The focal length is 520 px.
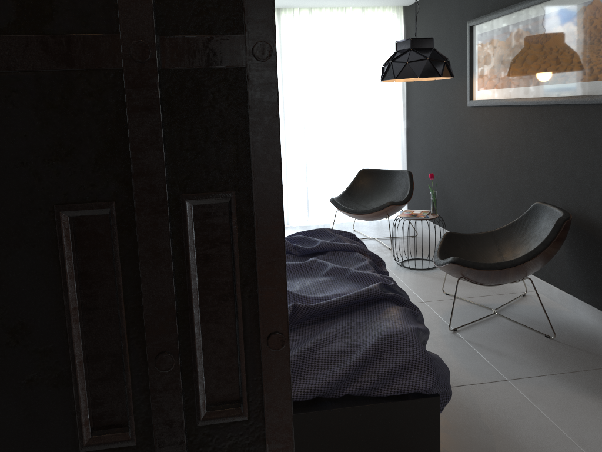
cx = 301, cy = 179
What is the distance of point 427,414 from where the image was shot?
1.86 m

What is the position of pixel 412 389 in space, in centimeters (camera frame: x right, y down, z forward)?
(39, 74, 182)

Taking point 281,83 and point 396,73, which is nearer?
point 396,73

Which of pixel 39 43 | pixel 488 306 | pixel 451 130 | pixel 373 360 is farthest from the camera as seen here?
pixel 451 130

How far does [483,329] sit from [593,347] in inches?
22.9

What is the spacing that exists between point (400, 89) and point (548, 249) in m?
3.51

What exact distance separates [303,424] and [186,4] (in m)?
1.61

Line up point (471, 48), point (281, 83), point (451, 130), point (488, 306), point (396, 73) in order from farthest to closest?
point (281, 83)
point (451, 130)
point (471, 48)
point (396, 73)
point (488, 306)

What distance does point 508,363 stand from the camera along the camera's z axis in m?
2.74

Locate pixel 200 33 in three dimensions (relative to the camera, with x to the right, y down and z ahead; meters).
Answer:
(-0.11, -0.16, 0.57)

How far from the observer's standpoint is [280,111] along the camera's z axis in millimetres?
5975

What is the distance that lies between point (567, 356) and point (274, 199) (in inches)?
110

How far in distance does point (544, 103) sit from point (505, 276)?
126 centimetres

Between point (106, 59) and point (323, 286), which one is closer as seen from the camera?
point (106, 59)

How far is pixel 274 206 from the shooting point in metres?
0.60

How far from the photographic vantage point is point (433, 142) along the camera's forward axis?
545 cm

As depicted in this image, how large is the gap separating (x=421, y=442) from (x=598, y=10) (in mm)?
2553

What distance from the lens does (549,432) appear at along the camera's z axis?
7.07 ft

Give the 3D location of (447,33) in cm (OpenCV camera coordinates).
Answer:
(140, -139, 496)

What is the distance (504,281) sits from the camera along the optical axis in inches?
122

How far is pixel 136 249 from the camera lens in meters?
0.56

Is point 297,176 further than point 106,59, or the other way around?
point 297,176

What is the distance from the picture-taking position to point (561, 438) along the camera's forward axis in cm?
212
